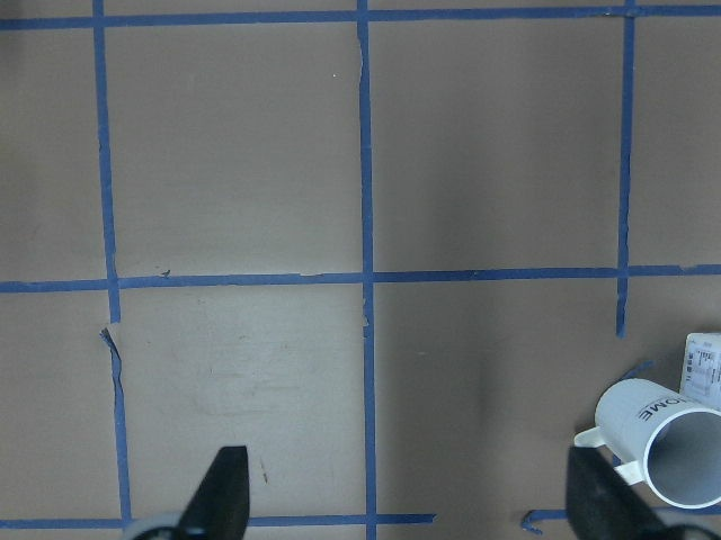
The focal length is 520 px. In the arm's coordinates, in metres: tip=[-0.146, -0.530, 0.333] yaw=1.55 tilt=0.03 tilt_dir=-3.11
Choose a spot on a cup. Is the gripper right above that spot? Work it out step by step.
Cup: pixel (677, 461)
Where the gripper would land: (377, 305)
Gap right in the picture ≈ 0.267 m
Gap up in the picture ≈ -0.136 m
Picture right, in the arm's axes = (cos(yaw), sin(yaw)) = (cos(1.55), sin(1.55)) = (0.021, 1.000)
Picture up, in the arm's axes = (-sin(yaw), cos(yaw)) = (-1.000, 0.021)
Move = gap right × picture right + gap up × picture up = 0.267 × (0.021, 1.000) + (-0.136) × (-1.000, 0.021) = (0.142, 0.264) m
New position = tip + move = (-0.146, -0.530) + (0.142, 0.264) = (-0.004, -0.266) m
Distance to move = √(0.142² + 0.264²) = 0.300 m
Lined up (within 0.02 m)? 0.300 ≥ 0.02, so no
